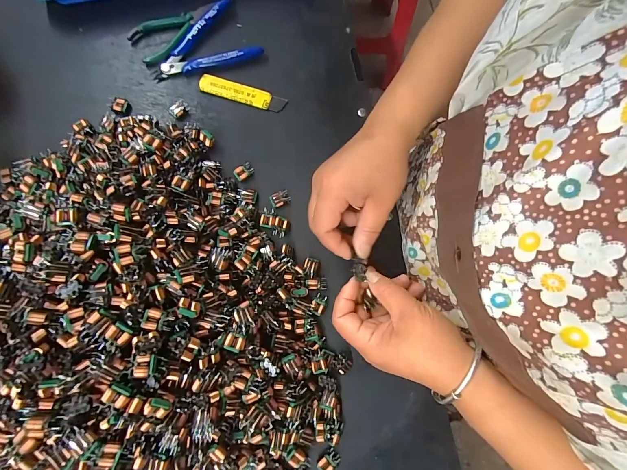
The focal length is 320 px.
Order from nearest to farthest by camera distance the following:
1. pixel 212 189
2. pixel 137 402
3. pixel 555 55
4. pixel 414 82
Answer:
1. pixel 555 55
2. pixel 137 402
3. pixel 414 82
4. pixel 212 189

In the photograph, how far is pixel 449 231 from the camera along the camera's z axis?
23.0 cm

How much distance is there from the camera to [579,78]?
0.166 metres

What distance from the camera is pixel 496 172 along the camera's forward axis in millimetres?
201

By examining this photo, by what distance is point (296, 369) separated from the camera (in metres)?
0.274

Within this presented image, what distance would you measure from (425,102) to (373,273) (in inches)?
6.03

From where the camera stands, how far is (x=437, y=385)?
248mm

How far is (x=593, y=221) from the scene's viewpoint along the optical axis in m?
0.159

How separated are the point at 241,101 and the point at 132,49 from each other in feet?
0.464

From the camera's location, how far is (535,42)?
19.7 centimetres

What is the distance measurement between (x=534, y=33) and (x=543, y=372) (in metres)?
0.195

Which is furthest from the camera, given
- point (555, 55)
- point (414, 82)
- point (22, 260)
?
point (414, 82)

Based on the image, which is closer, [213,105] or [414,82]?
[414,82]

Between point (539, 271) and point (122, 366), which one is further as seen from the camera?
point (122, 366)

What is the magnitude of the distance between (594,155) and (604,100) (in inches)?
1.01

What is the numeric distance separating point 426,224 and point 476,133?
0.077 meters

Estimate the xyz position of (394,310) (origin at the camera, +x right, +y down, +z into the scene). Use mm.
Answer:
(65, 60, 259)

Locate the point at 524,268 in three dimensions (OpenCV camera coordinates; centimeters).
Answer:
(12.0, 1.9, 18.4)

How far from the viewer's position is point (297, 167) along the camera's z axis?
0.348 meters

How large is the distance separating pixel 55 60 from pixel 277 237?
0.314 metres

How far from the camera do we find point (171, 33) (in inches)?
14.84

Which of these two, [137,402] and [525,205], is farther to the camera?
[137,402]

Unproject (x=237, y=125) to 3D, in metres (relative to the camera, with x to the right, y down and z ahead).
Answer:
(-0.084, -0.120, 0.356)
